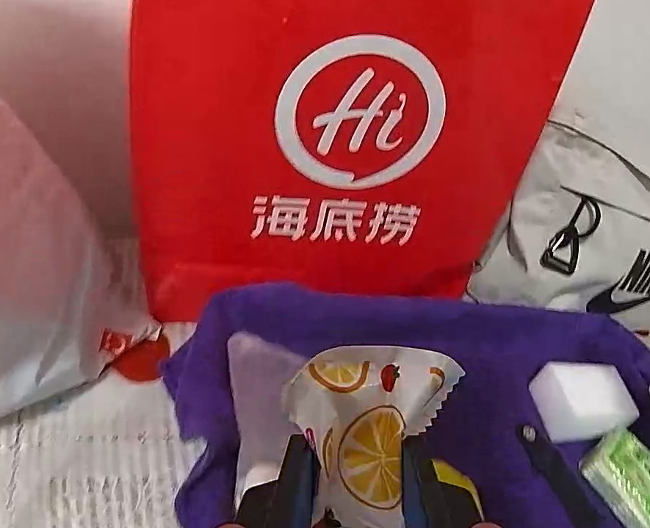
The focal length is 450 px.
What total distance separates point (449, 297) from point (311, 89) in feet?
0.606

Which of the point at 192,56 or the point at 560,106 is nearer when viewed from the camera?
the point at 192,56

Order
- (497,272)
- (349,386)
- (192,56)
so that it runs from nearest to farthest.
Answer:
(349,386)
(192,56)
(497,272)

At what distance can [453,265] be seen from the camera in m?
0.296

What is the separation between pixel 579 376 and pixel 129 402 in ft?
0.994

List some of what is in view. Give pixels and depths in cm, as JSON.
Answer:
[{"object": "green packet", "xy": [632, 481], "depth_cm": 21.8}, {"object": "fruit-printed soft packet", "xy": [371, 405], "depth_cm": 11.8}, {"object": "red paper bag", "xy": [355, 81], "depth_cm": 20.1}, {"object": "purple towel", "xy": [481, 353], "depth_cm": 31.3}]

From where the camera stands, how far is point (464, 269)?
30.3 centimetres

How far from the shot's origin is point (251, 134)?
212 mm

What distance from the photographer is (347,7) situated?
177 mm

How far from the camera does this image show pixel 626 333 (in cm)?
33.3

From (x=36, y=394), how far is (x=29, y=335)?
1.53 inches

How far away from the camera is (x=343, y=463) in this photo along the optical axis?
0.110 metres

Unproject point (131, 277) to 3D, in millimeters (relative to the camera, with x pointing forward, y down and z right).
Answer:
(300, 6, -137)

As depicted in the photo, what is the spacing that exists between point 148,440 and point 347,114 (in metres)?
0.202

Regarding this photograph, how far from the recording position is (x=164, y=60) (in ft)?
0.589

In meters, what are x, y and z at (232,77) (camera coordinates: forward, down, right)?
(0.191, -0.086, -0.042)

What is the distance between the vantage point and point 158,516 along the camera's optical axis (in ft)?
0.636

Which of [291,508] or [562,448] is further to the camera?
[562,448]
